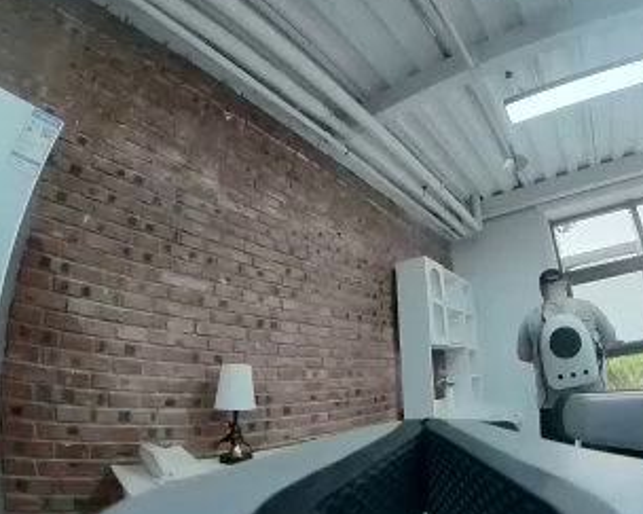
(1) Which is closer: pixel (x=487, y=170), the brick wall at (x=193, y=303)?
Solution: brick wall at (x=193, y=303)
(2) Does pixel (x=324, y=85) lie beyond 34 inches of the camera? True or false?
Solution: True
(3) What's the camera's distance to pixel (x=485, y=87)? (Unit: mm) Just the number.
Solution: 1711
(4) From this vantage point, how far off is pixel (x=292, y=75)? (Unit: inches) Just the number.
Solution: 72.8
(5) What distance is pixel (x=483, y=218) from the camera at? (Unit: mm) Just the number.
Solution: 3157
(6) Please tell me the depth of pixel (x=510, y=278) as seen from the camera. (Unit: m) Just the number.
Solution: 2.804
